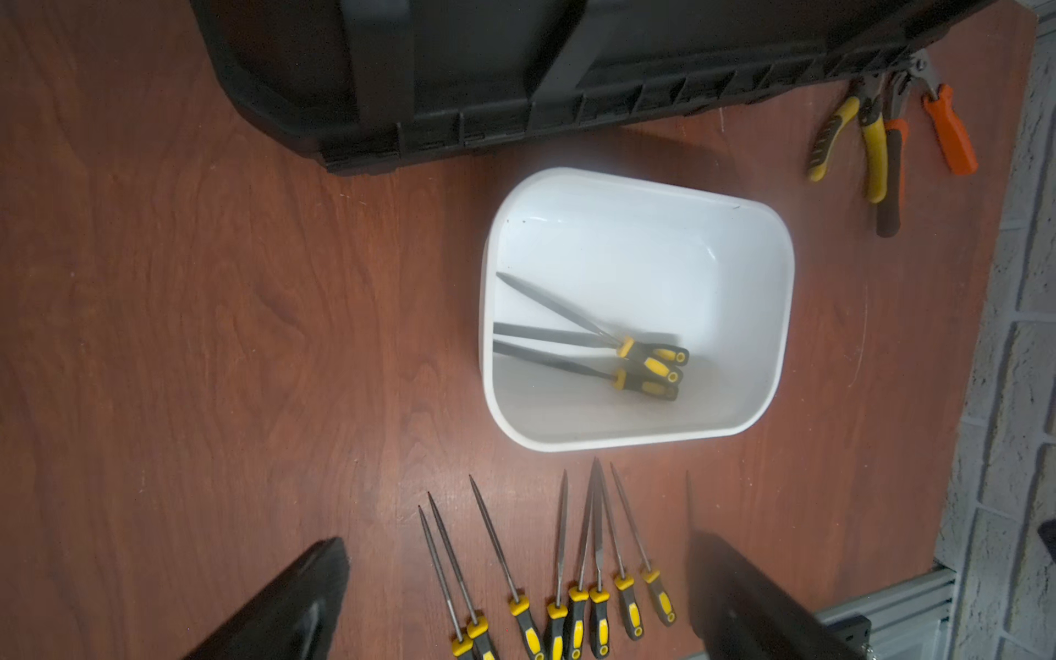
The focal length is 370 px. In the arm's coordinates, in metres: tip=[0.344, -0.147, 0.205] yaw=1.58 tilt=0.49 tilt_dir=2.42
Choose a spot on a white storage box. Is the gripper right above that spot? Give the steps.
White storage box: pixel (754, 286)
Where the gripper would land: (433, 382)
Gap right in the image ~ 0.259 m
Gap up in the image ~ 0.066 m
Image right, in the arm's axes = (cos(yaw), sin(yaw)) = (cos(1.58), sin(1.58)) = (-0.009, 1.000)
Image up, in the arm's axes = (-sin(yaw), cos(yaw)) = (-1.000, -0.009)
Move = gap right * image right + gap up * image up = 0.259 * (-0.009, 1.000) + 0.066 * (-1.000, -0.009) = (-0.068, 0.258) m
New position = tip + move = (0.344, -0.147) + (-0.068, 0.258) = (0.276, 0.111) m
Distance to move = sqrt((-0.068)**2 + 0.258**2) = 0.267 m
Lined up (within 0.02 m)? 0.267 >= 0.02, so no
